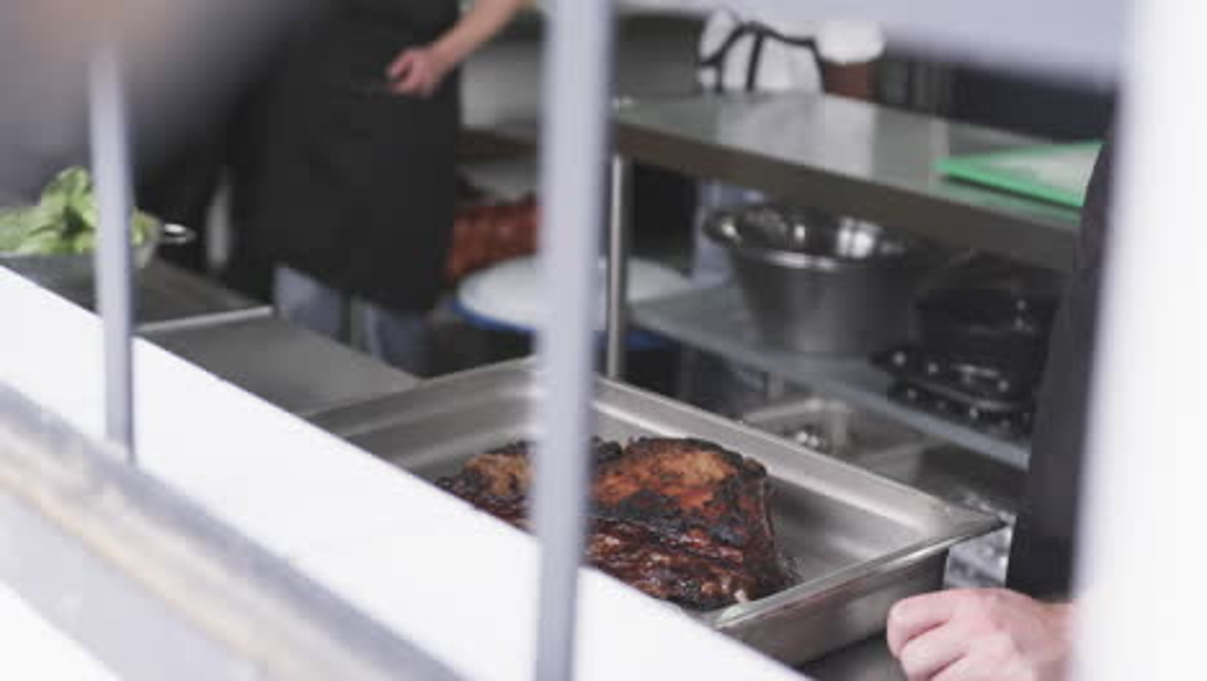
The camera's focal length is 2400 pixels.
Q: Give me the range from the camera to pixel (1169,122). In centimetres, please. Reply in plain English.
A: Roughly 108 centimeters from the viewpoint.
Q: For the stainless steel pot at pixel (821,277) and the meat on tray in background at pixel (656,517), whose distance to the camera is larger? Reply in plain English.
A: The stainless steel pot.
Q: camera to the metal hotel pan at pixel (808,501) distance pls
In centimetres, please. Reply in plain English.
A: Maybe 189 centimeters.
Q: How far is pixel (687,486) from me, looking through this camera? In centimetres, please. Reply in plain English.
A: Maybe 183 centimeters.
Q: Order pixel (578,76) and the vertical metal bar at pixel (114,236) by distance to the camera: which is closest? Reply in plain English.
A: Pixel (578,76) is nearer the lens.
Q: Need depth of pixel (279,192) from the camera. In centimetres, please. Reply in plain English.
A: It's 369 centimeters away.
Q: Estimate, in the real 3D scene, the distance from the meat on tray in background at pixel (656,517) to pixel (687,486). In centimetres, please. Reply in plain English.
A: About 5 centimeters.
